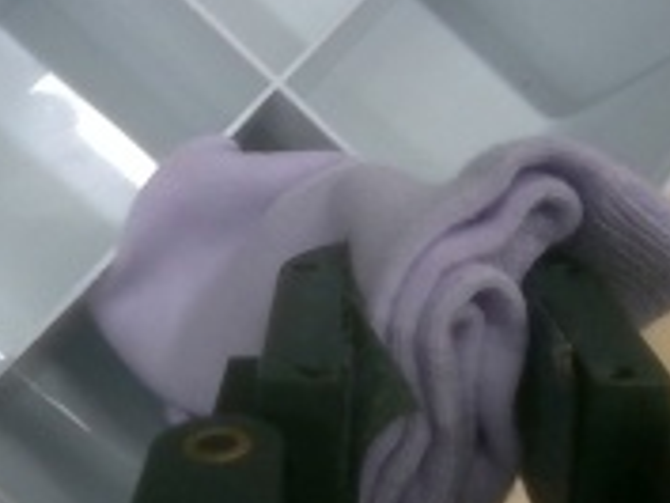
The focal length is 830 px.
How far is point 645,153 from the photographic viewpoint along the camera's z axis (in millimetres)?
158

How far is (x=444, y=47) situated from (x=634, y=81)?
0.05 m

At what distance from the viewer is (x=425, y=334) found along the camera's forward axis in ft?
0.28

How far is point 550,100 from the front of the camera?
22.1 centimetres

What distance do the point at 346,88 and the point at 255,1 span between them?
1.22 inches

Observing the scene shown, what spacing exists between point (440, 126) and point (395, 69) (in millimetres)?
19

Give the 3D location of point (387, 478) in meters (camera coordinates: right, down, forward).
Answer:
(0.006, 0.024, 0.086)

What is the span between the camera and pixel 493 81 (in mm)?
220

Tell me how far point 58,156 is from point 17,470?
0.07 m

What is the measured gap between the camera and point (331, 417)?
0.07m

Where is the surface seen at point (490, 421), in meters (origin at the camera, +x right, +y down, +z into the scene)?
(0.017, 0.019, 0.089)

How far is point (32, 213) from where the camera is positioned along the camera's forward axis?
0.18 m

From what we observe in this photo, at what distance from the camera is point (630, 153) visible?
167 millimetres

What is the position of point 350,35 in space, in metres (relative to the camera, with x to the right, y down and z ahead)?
(0.003, -0.047, 0.180)

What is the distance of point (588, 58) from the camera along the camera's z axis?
205 millimetres

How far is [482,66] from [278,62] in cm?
5.6

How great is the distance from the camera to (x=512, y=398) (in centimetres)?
9.0

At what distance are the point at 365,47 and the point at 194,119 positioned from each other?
0.05m
